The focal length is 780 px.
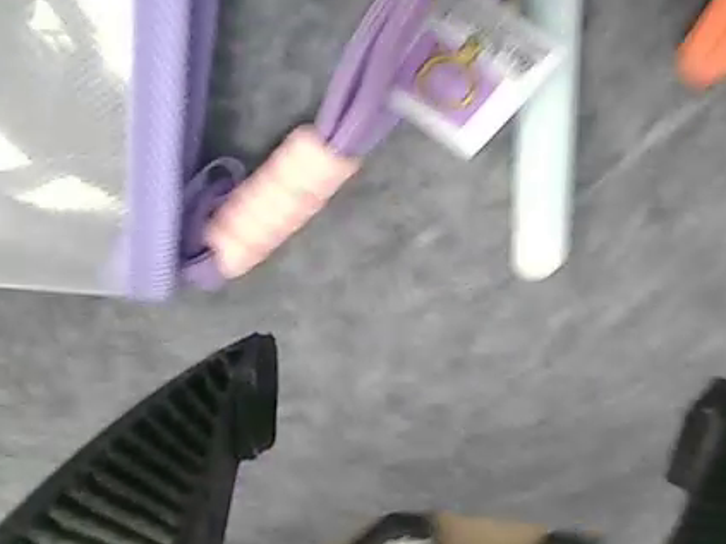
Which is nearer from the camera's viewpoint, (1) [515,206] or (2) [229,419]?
(2) [229,419]

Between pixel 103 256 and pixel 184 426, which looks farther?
pixel 103 256

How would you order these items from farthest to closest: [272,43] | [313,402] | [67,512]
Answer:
1. [313,402]
2. [272,43]
3. [67,512]

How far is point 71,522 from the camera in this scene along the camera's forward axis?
88 millimetres

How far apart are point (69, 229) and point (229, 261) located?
3.8cm

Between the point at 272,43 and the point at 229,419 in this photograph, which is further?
the point at 272,43

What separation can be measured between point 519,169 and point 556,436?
0.089 m

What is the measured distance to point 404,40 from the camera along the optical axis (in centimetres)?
15.3

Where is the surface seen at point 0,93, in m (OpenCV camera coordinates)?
(-0.076, -0.038, 0.159)

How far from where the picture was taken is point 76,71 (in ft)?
0.516

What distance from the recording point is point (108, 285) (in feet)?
0.604

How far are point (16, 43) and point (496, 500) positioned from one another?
0.187m

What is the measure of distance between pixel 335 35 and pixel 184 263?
0.063m

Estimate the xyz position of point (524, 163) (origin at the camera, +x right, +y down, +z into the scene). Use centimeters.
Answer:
(3.7, -2.5, 18.0)

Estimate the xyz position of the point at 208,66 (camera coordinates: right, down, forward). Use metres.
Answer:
(-0.033, -0.043, 0.161)

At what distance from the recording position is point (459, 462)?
23.8 centimetres

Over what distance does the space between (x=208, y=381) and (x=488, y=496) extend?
5.99 inches

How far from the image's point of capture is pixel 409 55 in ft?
0.521

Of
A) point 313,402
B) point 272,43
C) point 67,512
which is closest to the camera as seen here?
point 67,512

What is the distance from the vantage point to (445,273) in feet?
0.657

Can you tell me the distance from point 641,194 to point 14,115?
0.143 meters

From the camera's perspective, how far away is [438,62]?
0.533 feet

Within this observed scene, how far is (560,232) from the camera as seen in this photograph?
189 mm
